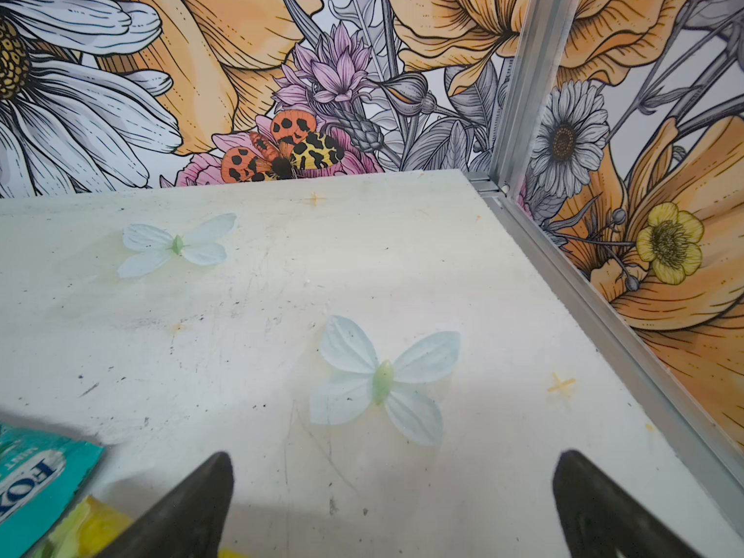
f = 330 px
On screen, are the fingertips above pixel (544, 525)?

yes

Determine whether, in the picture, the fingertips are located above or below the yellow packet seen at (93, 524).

above

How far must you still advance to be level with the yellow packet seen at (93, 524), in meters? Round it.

0.02 m

